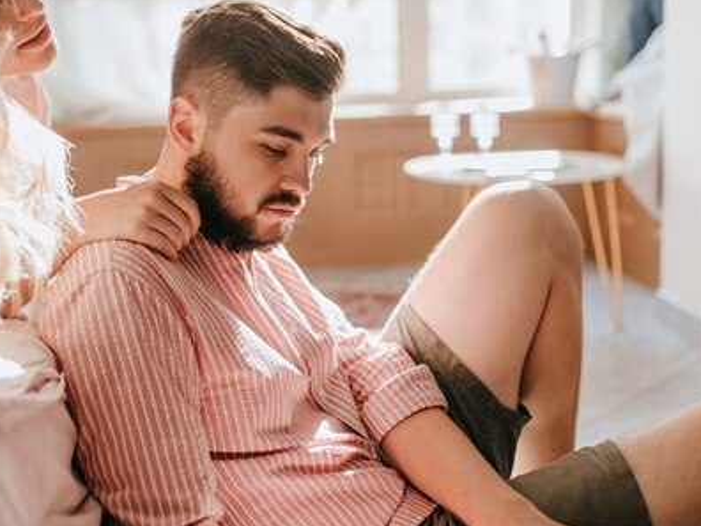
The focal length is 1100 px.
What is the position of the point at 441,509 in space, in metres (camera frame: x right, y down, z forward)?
(0.10, 0.26, 1.20)

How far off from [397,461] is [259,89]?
1.49 feet

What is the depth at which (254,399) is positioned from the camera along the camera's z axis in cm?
113

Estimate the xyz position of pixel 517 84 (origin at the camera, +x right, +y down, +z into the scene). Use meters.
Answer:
(0.70, -0.75, 4.60)

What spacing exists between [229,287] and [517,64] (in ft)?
11.5

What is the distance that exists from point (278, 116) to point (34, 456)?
55 cm

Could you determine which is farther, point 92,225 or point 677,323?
point 677,323

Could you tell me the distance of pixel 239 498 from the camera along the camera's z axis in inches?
42.7

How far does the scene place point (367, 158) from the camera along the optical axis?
13.8 ft

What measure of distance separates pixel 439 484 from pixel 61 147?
59 cm

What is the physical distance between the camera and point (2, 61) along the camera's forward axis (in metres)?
1.21

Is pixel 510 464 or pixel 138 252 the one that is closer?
pixel 138 252

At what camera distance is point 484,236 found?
1.45 m

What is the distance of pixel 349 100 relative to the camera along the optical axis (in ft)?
14.8

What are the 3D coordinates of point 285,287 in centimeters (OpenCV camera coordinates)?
(-8, 3, 142)

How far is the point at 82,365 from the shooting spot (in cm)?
96

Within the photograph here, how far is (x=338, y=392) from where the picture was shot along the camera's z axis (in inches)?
52.2

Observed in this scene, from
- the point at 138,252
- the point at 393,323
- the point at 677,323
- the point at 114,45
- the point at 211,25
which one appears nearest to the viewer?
the point at 138,252

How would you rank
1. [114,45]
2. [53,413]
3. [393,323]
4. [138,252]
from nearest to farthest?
1. [53,413]
2. [138,252]
3. [393,323]
4. [114,45]

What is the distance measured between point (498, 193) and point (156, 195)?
0.52 m

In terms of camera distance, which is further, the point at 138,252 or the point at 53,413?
the point at 138,252

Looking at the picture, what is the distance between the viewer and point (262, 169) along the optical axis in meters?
1.25

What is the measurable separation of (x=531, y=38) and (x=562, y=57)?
0.37m
